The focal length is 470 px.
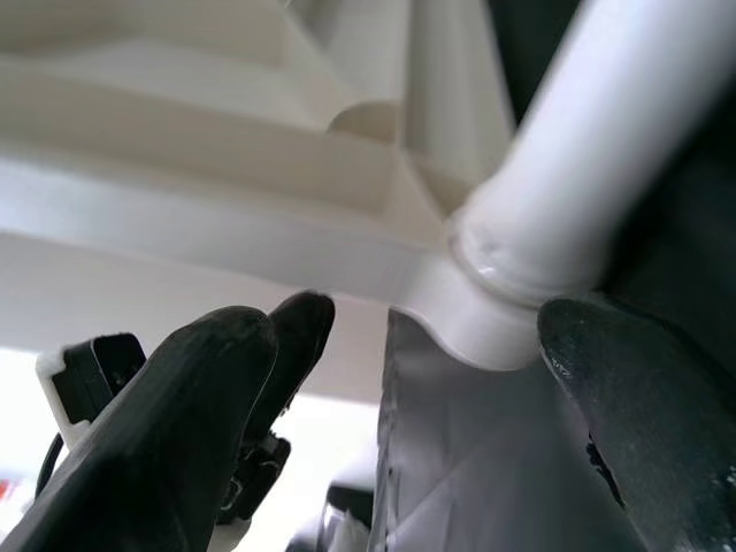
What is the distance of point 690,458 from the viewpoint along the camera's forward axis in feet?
0.201

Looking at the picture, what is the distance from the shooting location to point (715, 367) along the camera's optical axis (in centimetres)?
6.8

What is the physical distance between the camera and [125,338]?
23.8cm

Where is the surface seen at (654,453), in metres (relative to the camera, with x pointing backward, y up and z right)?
(-0.068, -0.027, 0.042)

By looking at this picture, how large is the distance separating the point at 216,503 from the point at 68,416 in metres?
0.183

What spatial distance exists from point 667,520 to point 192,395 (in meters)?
0.069

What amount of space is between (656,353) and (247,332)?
2.64 inches

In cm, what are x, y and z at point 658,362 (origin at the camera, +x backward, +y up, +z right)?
(-7.0, -1.4, 4.3)

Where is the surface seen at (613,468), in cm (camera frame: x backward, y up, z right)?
(-7.7, -3.3, 4.1)

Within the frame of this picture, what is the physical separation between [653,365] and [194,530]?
72mm

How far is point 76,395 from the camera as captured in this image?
216 millimetres

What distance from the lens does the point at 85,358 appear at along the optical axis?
21.9cm

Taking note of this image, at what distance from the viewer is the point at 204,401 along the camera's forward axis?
0.224 ft

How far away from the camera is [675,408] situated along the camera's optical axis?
6.4 centimetres

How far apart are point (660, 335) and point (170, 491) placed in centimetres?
7.6

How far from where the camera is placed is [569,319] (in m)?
0.094

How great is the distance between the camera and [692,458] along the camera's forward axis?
0.199 ft
